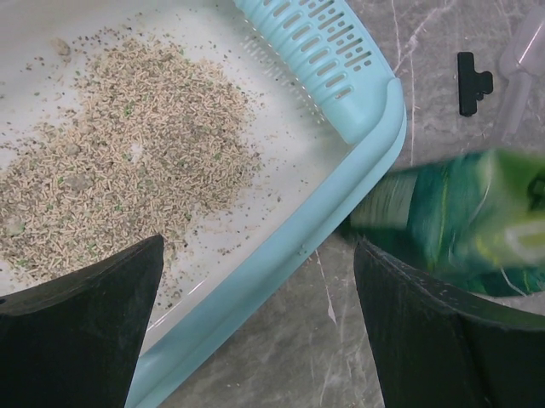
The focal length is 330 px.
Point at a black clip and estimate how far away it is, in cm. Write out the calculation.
Pixel: (474, 81)
Edge pixels: (458, 84), (493, 83)
Apparent size = sqrt((493 - 458)^2 + (84 - 83)^2) = 35 px
Physical size ≈ 4.9 cm
Distance from the camera = focal length * physical size / apparent size = 330 * 4.9 / 35 = 46.2 cm
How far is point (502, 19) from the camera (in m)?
0.536
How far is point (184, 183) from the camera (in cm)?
33.0
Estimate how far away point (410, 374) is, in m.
0.088
